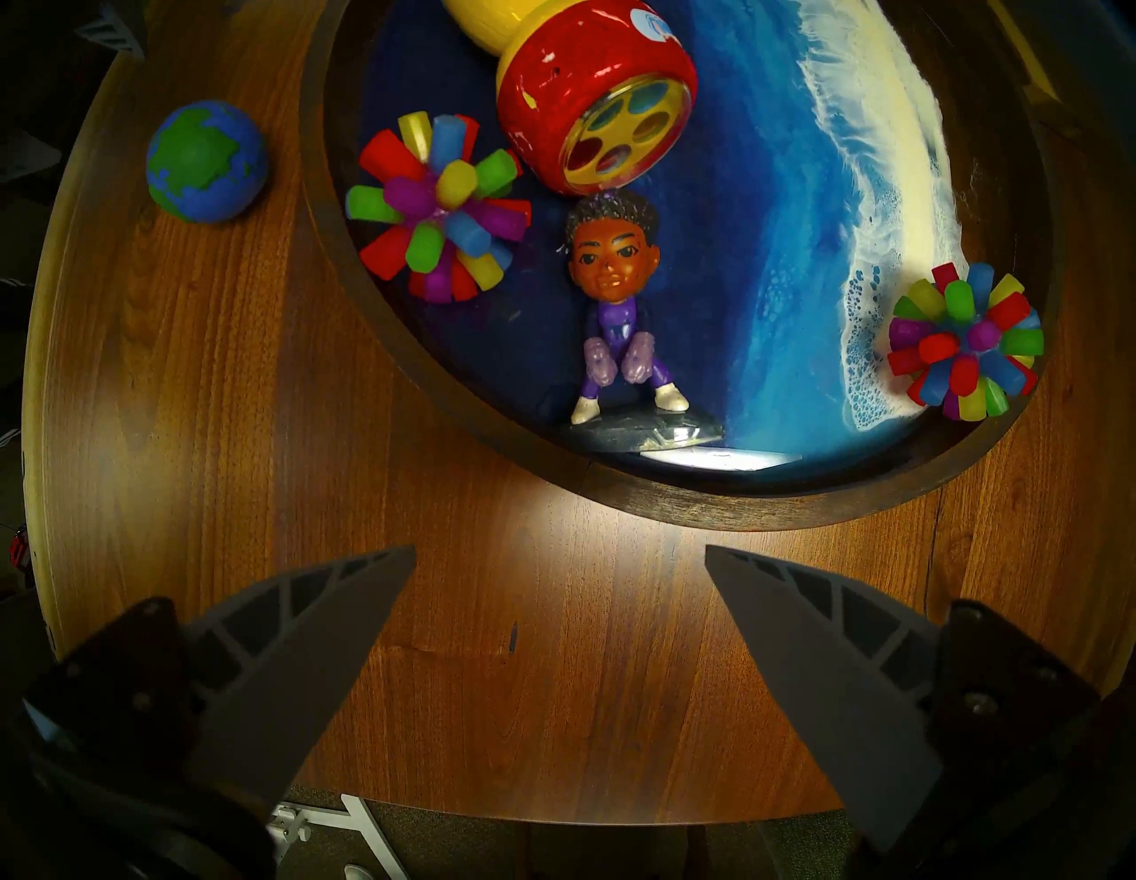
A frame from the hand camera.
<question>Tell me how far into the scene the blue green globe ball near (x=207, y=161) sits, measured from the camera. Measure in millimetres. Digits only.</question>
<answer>161</answer>
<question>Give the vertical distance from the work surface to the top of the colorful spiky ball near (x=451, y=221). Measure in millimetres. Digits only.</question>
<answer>79</answer>
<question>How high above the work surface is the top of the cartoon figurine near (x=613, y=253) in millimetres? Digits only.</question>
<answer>58</answer>
